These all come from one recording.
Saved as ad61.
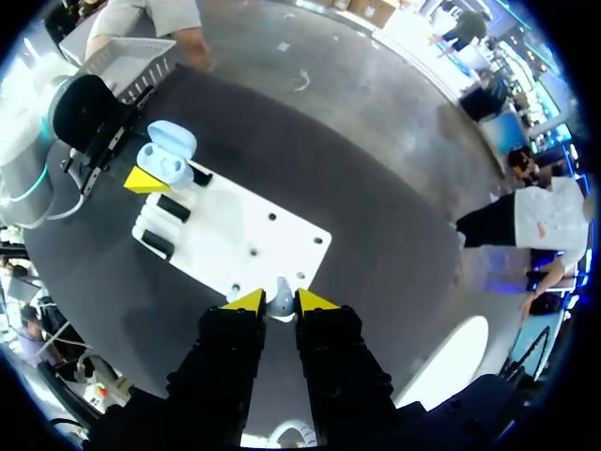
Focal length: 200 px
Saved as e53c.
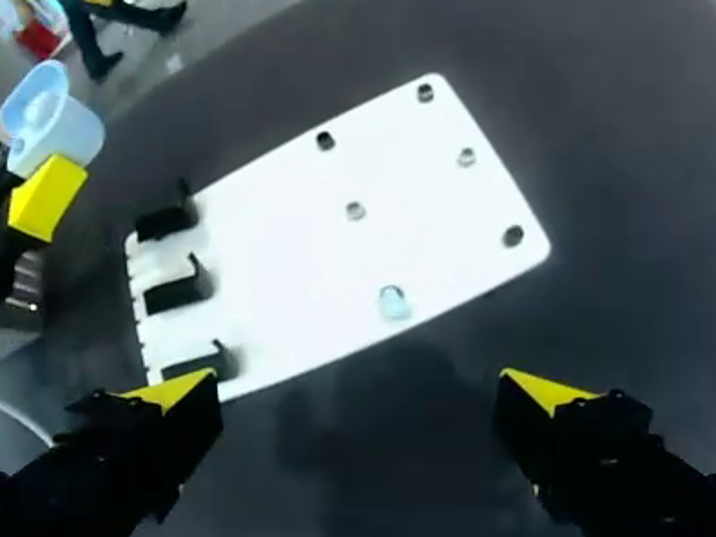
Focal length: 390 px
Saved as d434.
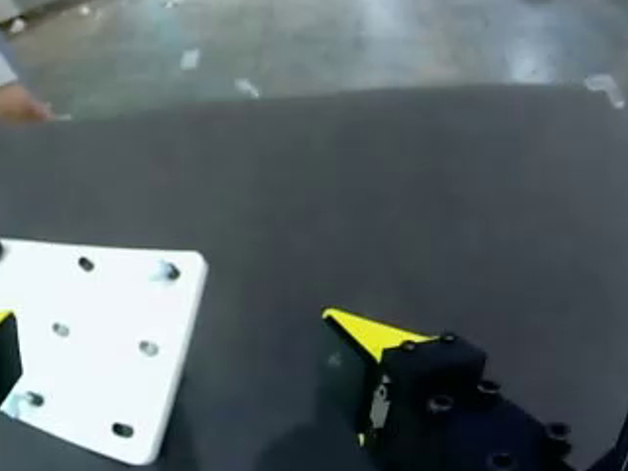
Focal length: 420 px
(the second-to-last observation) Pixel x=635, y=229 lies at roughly 20.1 cm from the camera.
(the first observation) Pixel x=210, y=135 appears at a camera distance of 30.0 cm.
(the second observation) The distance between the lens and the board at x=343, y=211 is 25.2 cm.
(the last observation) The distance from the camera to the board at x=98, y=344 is 26.5 cm.
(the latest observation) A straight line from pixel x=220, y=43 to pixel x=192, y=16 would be 44.8 cm long.
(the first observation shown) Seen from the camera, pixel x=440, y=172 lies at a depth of 127.8 cm.
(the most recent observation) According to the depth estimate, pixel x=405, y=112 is 35.1 cm from the camera.
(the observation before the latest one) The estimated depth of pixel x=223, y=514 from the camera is 22.5 cm.
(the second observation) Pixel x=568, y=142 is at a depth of 22.6 cm.
